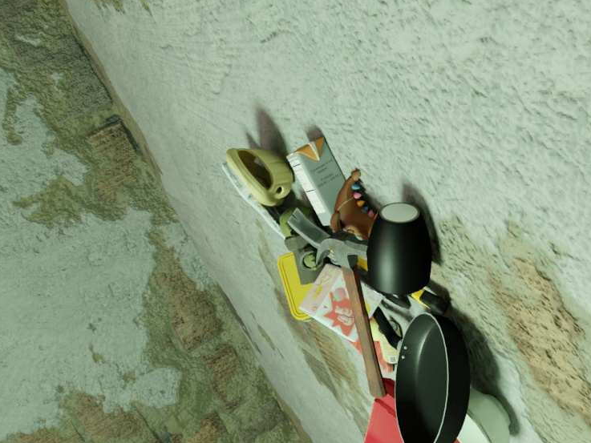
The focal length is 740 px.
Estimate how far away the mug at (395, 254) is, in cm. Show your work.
Edges: (399, 202), (399, 295)
Actual size parallel to the image plane ≈ 12.2 cm
Size in the image = 295 - 202 = 93 px
Depth = focal length · actual size / size in the image = 740 · 12.2 / 93 = 97.1 cm
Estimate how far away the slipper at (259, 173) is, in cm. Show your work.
Edges: (233, 148), (279, 205)
Actual size parallel to the image plane ≈ 13.2 cm
Size in the image = √((279 - 233)² + (205 - 148)²) = 73 px
Depth = focal length · actual size / size in the image = 740 · 13.2 / 73 = 133.8 cm
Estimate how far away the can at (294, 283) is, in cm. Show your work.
Edges: (288, 253), (307, 321)
Actual size parallel to the image plane ≈ 14.0 cm
Size in the image = √((307 - 288)² + (321 - 253)²) = 71 px
Depth = focal length · actual size / size in the image = 740 · 14.0 / 71 = 145.9 cm
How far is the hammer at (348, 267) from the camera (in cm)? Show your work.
Edges: (346, 231), (373, 397)
Actual size parallel to the image plane ≈ 25.4 cm
Size in the image = √((373 - 346)² + (397 - 231)²) = 168 px
Depth = focal length · actual size / size in the image = 740 · 25.4 / 168 = 111.9 cm
